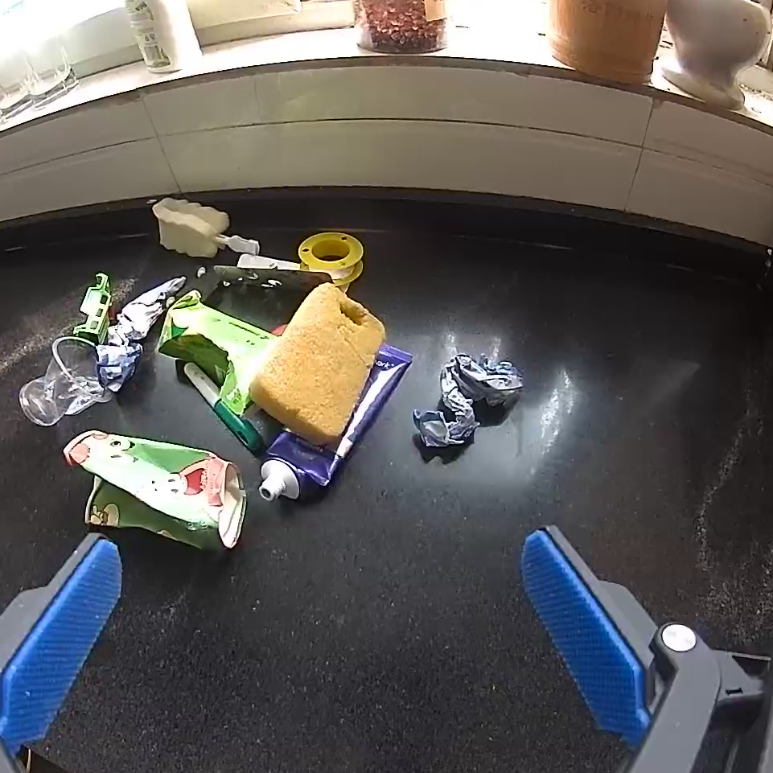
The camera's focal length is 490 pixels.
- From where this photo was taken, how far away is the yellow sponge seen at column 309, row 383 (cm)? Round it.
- The range from the camera to the yellow sponge seen at column 309, row 383 is 31 centimeters.
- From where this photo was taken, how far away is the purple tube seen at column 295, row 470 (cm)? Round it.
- The range from the camera to the purple tube seen at column 295, row 470 is 31 centimeters.
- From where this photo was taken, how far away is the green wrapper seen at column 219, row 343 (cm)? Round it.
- The range from the camera to the green wrapper seen at column 219, row 343 is 34 centimeters.
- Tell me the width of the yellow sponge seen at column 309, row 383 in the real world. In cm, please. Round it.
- For the yellow sponge seen at column 309, row 383, the width is 6 centimeters.
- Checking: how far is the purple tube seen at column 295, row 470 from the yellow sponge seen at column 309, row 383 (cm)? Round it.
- The distance from the purple tube seen at column 295, row 470 to the yellow sponge seen at column 309, row 383 is 6 centimeters.
